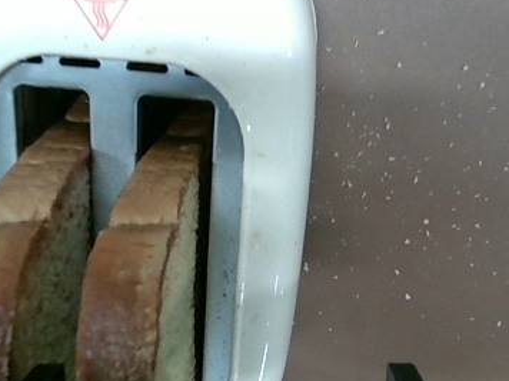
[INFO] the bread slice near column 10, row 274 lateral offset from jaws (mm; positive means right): -52
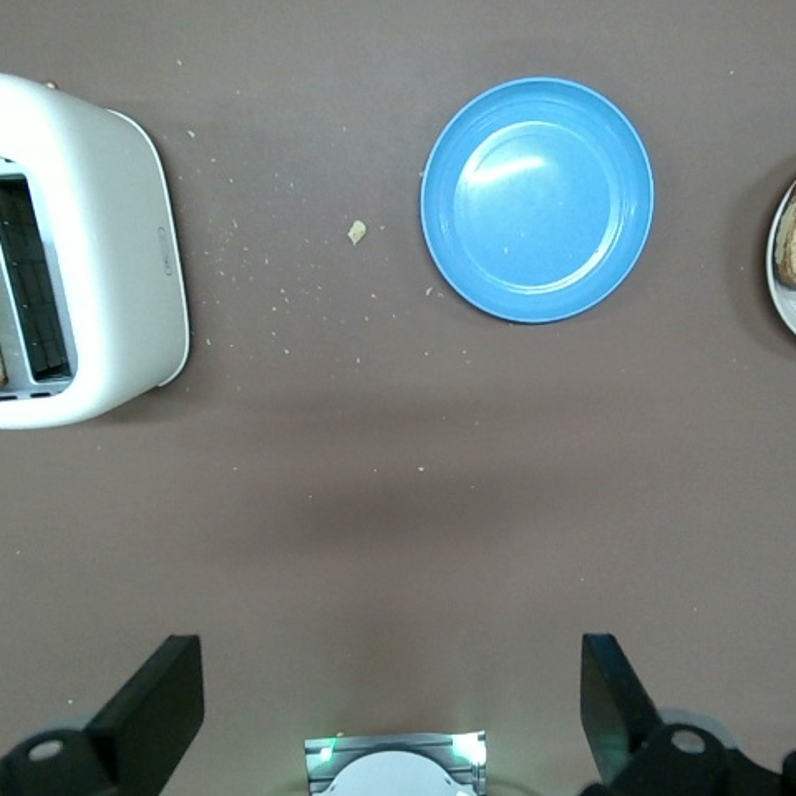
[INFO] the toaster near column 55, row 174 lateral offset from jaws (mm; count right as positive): -223
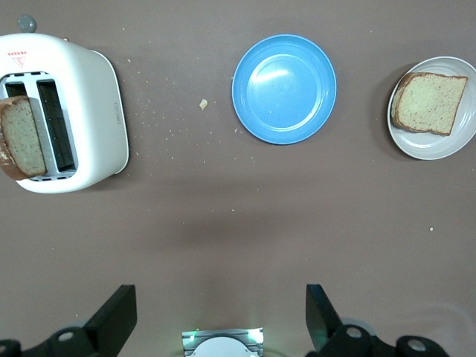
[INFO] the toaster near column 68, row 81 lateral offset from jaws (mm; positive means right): -226
